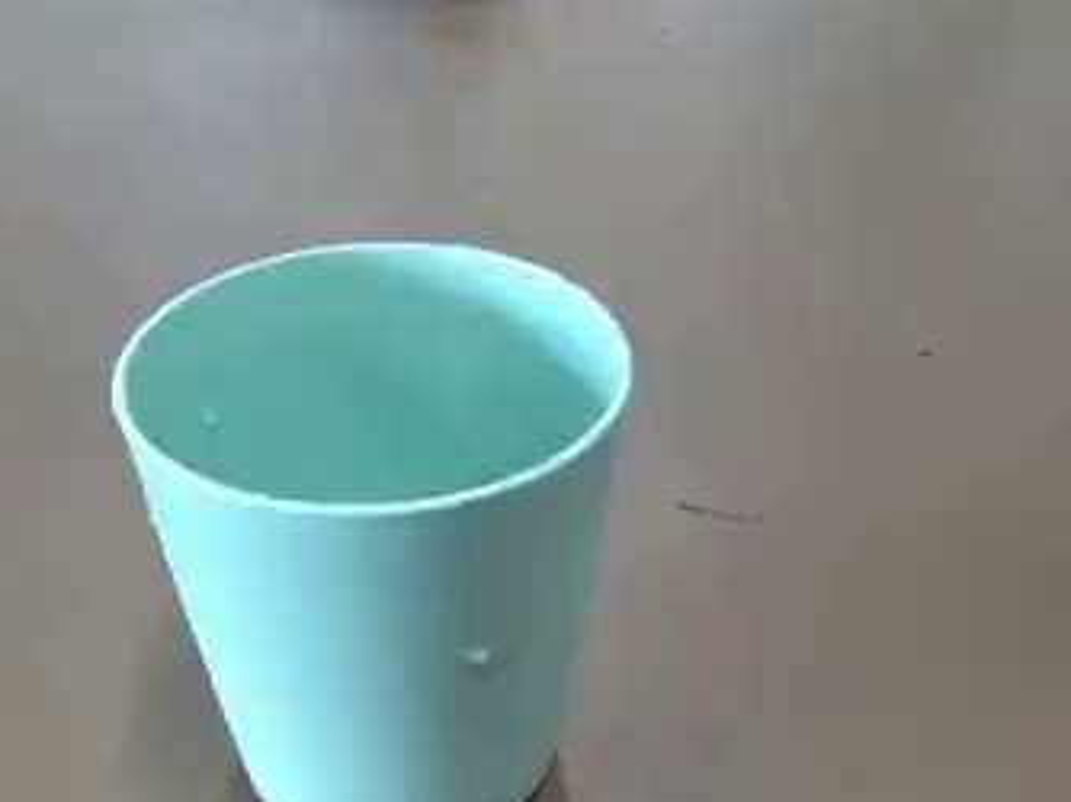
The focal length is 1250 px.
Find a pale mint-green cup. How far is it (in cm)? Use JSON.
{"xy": [367, 431], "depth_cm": 22.9}
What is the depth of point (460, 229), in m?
0.416
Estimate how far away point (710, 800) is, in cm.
21.9
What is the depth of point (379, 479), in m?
0.234
